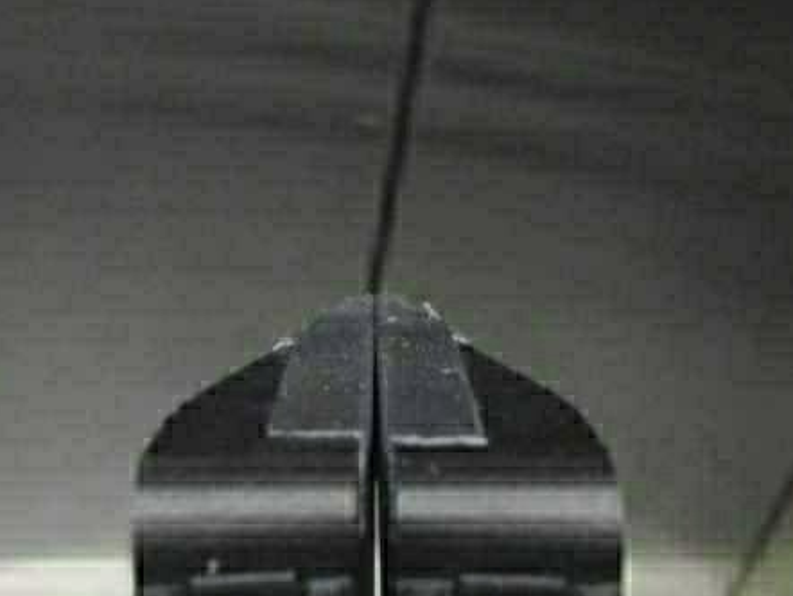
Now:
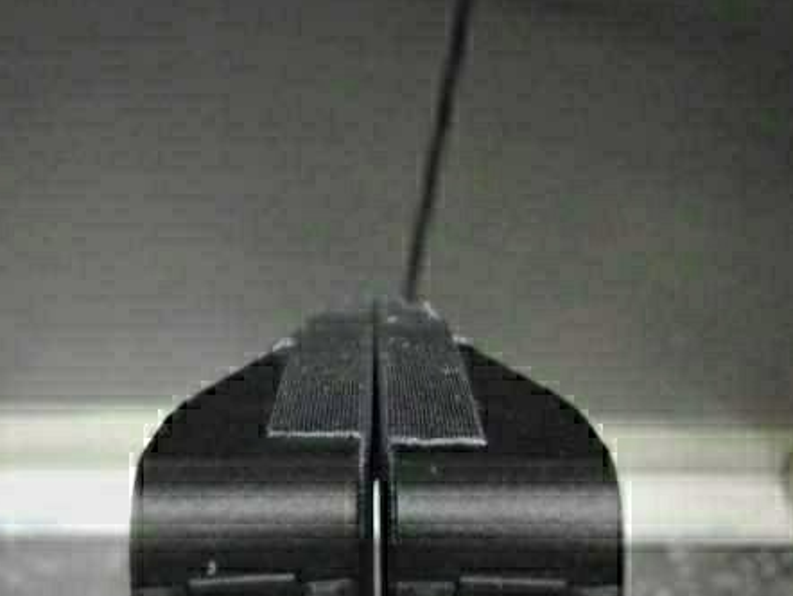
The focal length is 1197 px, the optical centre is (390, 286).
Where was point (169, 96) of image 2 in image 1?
[107, 239]
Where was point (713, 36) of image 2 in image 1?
[638, 173]
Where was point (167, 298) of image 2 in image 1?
[105, 442]
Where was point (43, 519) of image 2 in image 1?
out of view
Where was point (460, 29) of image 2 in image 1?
[393, 170]
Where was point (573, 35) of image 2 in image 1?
[503, 173]
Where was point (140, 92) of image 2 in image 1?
[78, 235]
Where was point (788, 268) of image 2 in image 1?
[724, 397]
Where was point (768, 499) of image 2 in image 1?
out of view
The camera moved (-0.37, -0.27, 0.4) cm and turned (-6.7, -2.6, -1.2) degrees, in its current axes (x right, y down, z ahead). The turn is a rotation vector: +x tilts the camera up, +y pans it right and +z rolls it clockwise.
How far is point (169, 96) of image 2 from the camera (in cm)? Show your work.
In image 1: (107, 239)
Lens distortion: small
Without the rotation = (107, 239) rotated by (6.7, 2.6, 1.2) degrees = (163, 93)
Shift in x = 163 - 169 = -6 px, too small to triangulate
Depth by eye ≈ 77.2 cm
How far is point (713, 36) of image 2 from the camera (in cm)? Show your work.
In image 1: (638, 173)
Lens distortion: small
Without the rotation = (638, 173) rotated by (6.7, 2.6, 1.2) degrees = (704, 34)
Shift in x = 704 - 713 = -9 px, too small to triangulate
Depth by eye ≈ 76.9 cm
